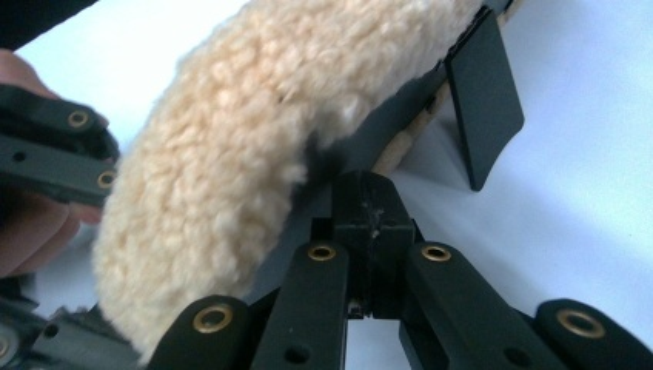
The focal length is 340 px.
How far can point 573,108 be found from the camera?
0.579ft

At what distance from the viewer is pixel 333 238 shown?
3.13 inches

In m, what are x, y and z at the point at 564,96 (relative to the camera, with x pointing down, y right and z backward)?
(-0.048, 0.130, -0.181)

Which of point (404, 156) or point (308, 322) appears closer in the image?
point (308, 322)

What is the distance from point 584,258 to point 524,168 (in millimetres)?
48

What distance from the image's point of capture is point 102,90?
0.920 ft

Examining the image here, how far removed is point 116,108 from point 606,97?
0.33 meters

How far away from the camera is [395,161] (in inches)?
6.83

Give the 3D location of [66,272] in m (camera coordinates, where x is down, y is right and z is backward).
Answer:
(0.051, -0.152, -0.195)

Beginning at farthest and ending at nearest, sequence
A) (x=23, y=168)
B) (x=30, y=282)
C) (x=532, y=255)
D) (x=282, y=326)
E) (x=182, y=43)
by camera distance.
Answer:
(x=182, y=43) → (x=30, y=282) → (x=532, y=255) → (x=23, y=168) → (x=282, y=326)

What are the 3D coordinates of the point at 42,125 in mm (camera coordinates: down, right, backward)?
(-19, -91, -107)

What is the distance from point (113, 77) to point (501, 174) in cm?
30.8

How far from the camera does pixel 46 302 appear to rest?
188mm

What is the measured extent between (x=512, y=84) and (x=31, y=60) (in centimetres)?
42.7

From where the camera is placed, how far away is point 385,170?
17.1cm

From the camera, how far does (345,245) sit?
7.9 cm

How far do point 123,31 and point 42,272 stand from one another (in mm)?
236

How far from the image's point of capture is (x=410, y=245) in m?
0.08

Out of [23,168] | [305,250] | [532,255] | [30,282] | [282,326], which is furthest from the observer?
[30,282]

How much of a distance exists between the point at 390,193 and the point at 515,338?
4.9cm

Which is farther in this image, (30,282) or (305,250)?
(30,282)

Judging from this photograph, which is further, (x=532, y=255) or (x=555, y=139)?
(x=555, y=139)

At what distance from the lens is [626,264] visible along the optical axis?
0.447ft
